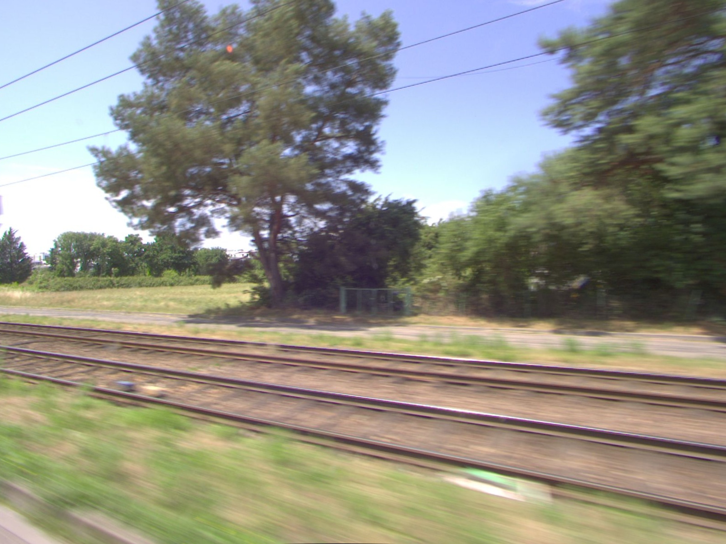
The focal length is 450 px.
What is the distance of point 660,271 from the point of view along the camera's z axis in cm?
1559

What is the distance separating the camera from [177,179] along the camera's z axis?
17.0 metres

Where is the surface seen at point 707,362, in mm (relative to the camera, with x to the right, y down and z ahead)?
(6493, 1652, 8815)

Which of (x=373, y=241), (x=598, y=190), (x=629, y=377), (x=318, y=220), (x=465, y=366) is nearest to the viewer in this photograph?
(x=629, y=377)

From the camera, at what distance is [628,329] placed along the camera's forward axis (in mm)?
15267

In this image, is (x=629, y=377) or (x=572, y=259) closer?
(x=629, y=377)

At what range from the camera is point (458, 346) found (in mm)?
11133

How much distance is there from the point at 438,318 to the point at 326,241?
22.5 ft

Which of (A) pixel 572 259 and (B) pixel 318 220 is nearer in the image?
(A) pixel 572 259

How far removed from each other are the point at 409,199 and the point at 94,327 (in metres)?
16.3

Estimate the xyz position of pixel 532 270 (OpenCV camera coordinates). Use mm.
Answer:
(6397, -39, 17326)

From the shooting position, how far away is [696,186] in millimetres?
10556

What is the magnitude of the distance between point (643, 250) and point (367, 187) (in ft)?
39.1

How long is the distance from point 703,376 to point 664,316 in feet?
38.9

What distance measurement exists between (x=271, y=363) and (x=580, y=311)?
40.9 ft

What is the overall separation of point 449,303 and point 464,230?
3773mm

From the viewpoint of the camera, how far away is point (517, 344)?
1265 cm

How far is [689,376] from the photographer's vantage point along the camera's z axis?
8306mm

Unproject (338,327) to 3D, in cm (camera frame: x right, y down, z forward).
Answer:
(-102, 220, 1822)

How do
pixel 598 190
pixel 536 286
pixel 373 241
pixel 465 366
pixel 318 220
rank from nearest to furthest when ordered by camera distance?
pixel 465 366
pixel 598 190
pixel 536 286
pixel 318 220
pixel 373 241

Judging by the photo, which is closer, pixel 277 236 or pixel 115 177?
pixel 115 177

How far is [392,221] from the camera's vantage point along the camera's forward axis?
2349 cm

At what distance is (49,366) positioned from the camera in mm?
9822
